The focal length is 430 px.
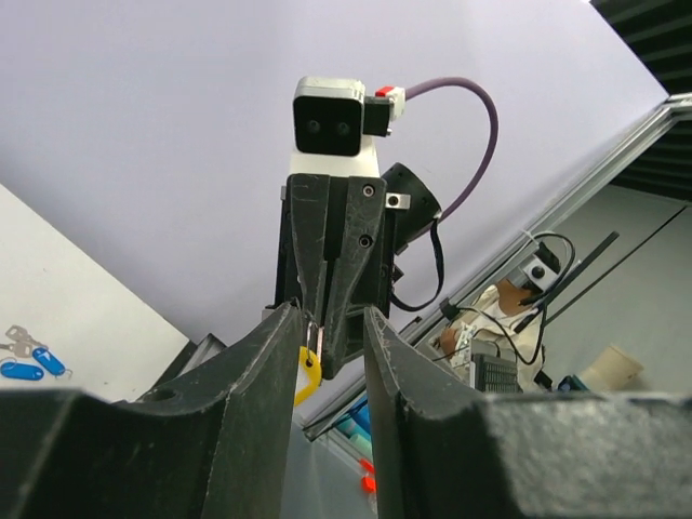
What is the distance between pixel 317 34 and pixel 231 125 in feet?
0.709

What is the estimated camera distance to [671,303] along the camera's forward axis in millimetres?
2960

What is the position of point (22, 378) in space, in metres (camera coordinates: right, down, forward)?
(-0.401, 0.143, 0.524)

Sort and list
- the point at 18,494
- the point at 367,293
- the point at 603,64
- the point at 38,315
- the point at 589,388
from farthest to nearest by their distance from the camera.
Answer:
the point at 589,388 → the point at 603,64 → the point at 38,315 → the point at 367,293 → the point at 18,494

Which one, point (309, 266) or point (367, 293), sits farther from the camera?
point (367, 293)

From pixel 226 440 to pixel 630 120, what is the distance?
35.34 inches

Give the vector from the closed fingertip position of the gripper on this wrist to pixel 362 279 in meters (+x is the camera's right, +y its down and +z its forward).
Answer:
(0.016, -0.008, 0.099)

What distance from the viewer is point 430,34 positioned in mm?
711

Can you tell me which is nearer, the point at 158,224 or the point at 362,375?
the point at 158,224

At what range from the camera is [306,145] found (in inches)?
10.47

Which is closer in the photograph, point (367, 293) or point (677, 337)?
point (367, 293)

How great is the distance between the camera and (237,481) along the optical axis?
0.068 meters

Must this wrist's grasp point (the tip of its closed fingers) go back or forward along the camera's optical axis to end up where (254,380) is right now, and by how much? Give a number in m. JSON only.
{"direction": "back", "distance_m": 0.067}

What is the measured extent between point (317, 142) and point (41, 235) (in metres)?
0.694

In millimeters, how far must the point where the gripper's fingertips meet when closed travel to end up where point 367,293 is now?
101

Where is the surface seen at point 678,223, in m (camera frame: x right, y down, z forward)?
(2.749, -0.337, 3.449)

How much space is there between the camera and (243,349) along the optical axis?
0.327ft

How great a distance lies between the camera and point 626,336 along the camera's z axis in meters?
2.982

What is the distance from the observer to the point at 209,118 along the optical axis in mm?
760

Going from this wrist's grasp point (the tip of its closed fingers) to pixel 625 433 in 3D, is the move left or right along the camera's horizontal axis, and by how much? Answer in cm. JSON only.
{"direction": "right", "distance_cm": 2.6}

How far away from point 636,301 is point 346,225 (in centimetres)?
367.1

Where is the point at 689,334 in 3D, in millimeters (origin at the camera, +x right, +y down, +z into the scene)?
(2234, 455, 2715)

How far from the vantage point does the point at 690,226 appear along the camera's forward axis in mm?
3348

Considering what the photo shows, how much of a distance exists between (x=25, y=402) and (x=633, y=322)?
369.5cm

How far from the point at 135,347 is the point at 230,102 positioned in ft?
1.492

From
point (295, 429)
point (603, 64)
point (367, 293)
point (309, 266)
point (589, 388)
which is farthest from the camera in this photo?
point (589, 388)

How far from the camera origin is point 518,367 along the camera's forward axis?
3.002ft
